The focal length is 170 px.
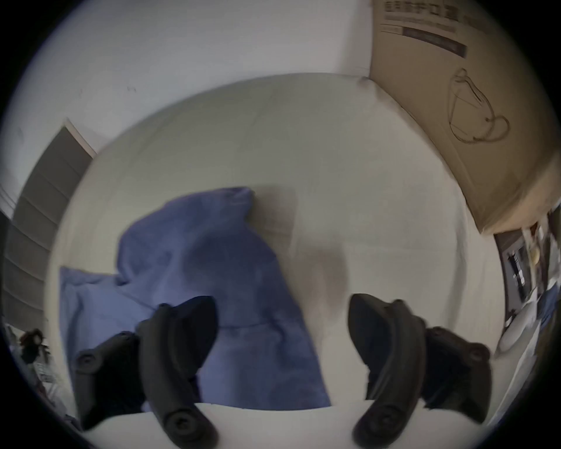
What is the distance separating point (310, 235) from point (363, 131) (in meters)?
0.196

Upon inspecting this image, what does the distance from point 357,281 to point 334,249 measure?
3.5cm

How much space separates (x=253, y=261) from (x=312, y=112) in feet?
0.864

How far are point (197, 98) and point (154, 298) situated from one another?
548 mm

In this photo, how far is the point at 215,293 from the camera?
0.398ft

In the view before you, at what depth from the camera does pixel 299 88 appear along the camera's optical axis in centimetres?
30.9

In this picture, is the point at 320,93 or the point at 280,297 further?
the point at 320,93

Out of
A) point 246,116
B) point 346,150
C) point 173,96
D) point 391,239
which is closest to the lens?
point 391,239

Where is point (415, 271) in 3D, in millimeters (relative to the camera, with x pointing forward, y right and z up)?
(121, 129, -45)

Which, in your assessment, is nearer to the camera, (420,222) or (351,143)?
(420,222)

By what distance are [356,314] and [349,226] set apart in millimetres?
82

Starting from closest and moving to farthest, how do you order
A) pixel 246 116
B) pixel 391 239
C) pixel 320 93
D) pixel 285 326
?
pixel 285 326, pixel 391 239, pixel 246 116, pixel 320 93

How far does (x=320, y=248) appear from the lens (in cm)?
14.3

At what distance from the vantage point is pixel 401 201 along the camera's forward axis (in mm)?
154

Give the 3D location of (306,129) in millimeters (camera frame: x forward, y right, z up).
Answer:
(222, 40, 144)

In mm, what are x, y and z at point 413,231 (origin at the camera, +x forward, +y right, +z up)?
(138, 139, -8)

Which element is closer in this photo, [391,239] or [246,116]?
[391,239]

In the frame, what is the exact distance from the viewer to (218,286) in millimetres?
123

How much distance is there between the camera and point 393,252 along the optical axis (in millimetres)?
132

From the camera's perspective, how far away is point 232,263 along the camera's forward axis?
131 mm

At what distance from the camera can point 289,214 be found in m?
0.161

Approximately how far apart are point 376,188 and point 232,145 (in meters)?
0.203

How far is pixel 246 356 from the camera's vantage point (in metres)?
0.102
